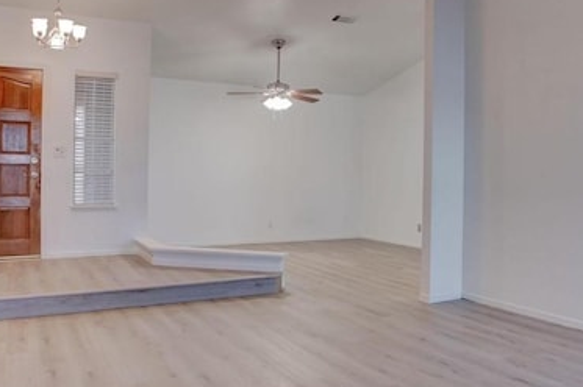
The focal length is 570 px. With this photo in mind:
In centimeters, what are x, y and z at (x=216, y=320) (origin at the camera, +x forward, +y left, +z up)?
(464, 59, -102)

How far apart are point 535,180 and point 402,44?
4292 mm

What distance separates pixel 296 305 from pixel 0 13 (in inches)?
180

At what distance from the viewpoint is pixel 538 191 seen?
175 inches

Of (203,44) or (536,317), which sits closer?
(536,317)

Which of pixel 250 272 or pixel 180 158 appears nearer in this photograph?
pixel 250 272

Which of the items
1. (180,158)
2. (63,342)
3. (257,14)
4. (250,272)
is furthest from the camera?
(180,158)

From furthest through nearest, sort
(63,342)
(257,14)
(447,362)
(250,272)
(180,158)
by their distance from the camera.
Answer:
(180,158) > (257,14) > (250,272) > (63,342) > (447,362)

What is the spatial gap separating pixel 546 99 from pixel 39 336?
4.23 metres

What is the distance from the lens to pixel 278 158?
32.7ft

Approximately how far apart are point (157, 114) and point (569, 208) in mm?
6618

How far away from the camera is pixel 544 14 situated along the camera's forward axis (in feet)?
14.4

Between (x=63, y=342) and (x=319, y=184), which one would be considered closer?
(x=63, y=342)

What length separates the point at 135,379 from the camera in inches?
131

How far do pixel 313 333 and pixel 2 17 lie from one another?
5.00 metres

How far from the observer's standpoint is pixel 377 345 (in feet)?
12.7

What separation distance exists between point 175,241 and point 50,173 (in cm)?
286

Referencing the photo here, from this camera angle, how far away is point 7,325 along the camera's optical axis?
4.58 metres

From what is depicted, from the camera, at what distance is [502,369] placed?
10.9 ft

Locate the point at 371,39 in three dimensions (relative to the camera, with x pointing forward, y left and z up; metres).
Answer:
(7.92, -1.14, 2.19)

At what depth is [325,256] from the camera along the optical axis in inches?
322

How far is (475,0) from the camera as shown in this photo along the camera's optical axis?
4965 millimetres

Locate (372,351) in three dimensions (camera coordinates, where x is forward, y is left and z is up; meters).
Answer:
(3.74, -0.55, -1.05)
